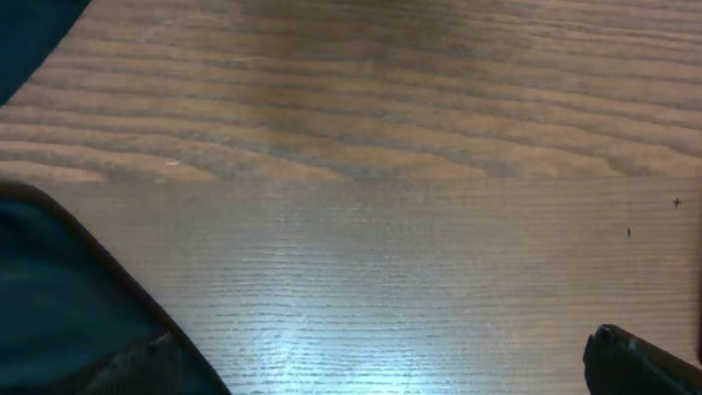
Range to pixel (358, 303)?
Maybe 26.2 centimetres.
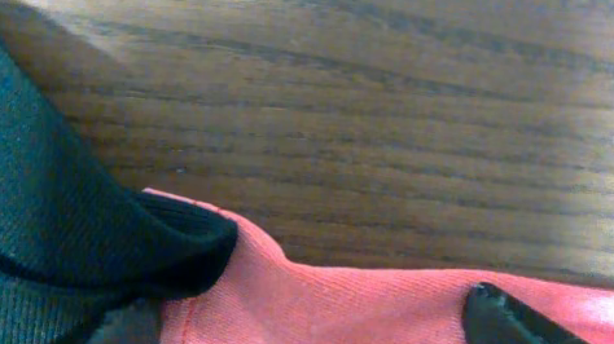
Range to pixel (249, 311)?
Maybe 9.3 centimetres.
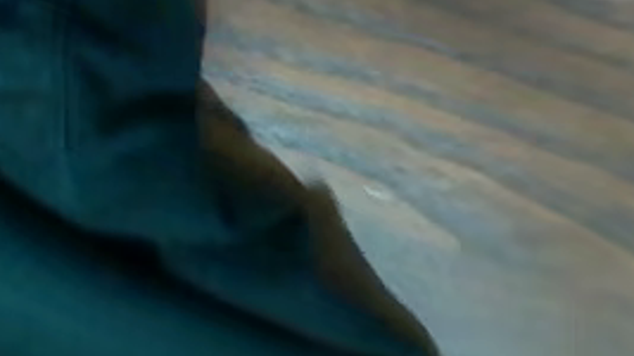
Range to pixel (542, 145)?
Maybe 20.4 centimetres.
